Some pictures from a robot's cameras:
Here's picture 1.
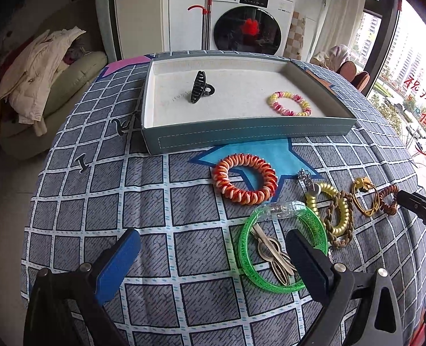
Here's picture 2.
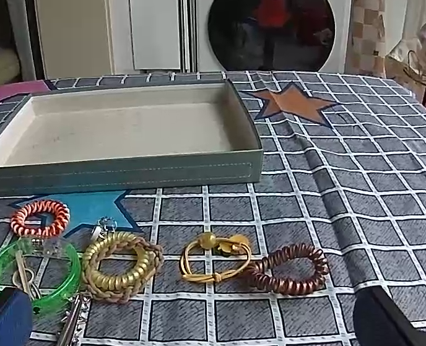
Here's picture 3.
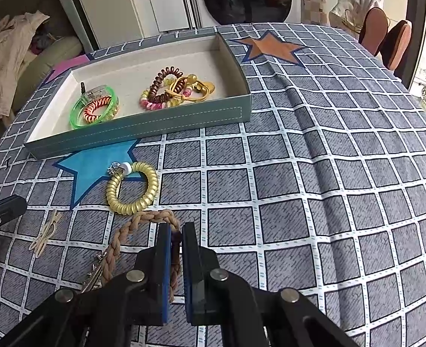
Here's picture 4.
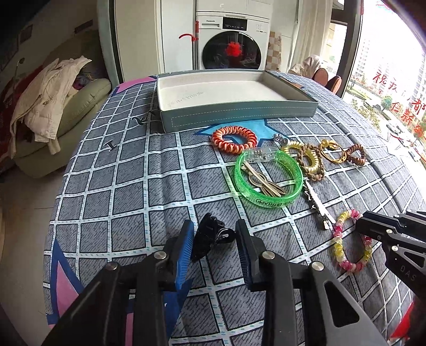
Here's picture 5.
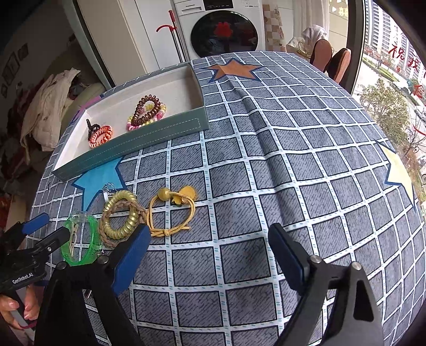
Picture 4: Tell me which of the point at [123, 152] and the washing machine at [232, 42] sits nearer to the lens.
The point at [123, 152] is nearer the lens.
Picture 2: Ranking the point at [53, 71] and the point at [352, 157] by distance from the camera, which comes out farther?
The point at [53, 71], it's more distant.
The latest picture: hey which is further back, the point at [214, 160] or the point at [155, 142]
My answer is the point at [155, 142].
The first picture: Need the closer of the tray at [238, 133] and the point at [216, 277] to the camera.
The closer one is the point at [216, 277].
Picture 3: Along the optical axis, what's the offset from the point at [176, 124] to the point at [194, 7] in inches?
Something like 29.0 inches.
